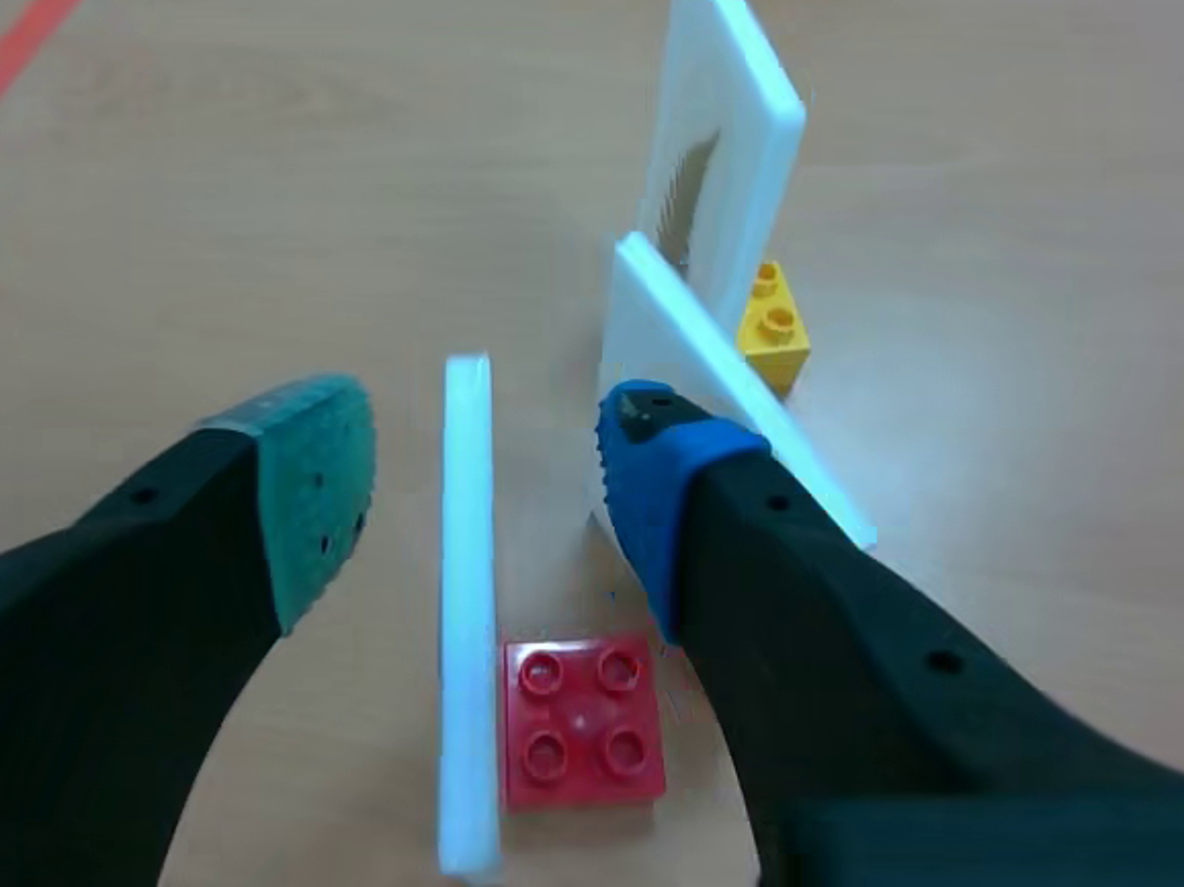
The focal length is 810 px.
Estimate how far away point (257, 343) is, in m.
0.254
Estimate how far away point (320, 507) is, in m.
0.106
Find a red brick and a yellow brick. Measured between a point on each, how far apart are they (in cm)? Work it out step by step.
Red brick: pixel (584, 722), depth ≈ 17.8 cm
Yellow brick: pixel (775, 324), depth ≈ 22.3 cm
Gap across the image ≈ 10.7 cm
Depth gap = 22.3 - 17.8 = 4.5 cm
Distance = √(gap across the image² + depth gap²) = √(10.7² + 4.5²) = 11.6 cm
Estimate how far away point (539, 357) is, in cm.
25.2
